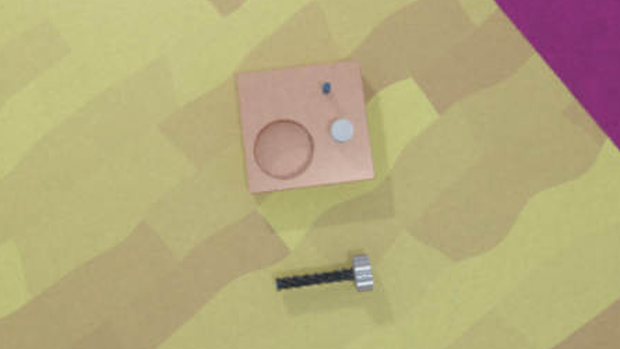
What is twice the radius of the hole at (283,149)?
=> Approx. 4 cm.
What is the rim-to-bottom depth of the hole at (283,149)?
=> Approx. 2 cm.
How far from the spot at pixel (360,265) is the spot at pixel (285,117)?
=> Approx. 11 cm.
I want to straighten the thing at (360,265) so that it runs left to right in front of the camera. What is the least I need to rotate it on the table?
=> Approx. 8 deg.
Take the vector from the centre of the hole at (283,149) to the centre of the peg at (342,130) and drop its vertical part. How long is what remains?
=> Approx. 4 cm.
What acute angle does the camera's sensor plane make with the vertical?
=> Approx. 88 deg.
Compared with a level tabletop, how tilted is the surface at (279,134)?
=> Approx. 0 deg.
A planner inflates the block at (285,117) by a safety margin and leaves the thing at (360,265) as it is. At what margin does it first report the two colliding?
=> Approx. 5 cm.
